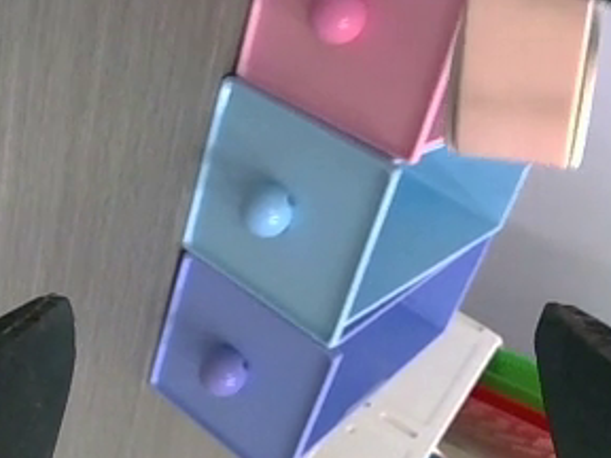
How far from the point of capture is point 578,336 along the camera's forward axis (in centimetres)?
12.5

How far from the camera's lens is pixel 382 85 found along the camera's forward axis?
269mm

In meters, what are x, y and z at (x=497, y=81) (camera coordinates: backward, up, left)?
(-0.149, 0.027, -0.035)

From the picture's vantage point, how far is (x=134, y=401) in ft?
1.204

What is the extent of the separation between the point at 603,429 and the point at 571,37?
67 millimetres

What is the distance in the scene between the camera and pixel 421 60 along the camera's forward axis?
0.259 m

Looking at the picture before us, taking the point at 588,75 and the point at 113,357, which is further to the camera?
the point at 113,357

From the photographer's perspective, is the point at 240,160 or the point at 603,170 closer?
the point at 240,160

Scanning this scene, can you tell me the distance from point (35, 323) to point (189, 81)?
0.171 metres

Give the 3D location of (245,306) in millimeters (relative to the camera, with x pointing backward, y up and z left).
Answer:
(-324, -30, 23)

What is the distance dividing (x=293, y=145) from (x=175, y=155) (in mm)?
44

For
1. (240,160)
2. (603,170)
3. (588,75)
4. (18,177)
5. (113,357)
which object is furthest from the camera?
(603,170)

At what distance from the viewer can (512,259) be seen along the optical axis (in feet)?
2.352

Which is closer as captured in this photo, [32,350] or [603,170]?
[32,350]

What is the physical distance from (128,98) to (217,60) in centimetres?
4.2

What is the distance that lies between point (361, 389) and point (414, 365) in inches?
5.65

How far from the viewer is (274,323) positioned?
0.317 metres

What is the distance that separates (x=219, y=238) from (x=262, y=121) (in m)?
0.052

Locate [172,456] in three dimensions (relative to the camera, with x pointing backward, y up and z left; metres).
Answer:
(-0.431, -0.117, 0.068)

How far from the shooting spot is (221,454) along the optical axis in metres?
0.486

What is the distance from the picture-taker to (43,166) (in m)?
0.246

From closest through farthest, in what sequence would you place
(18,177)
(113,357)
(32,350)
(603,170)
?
(32,350)
(18,177)
(113,357)
(603,170)

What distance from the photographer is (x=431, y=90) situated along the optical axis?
0.259m
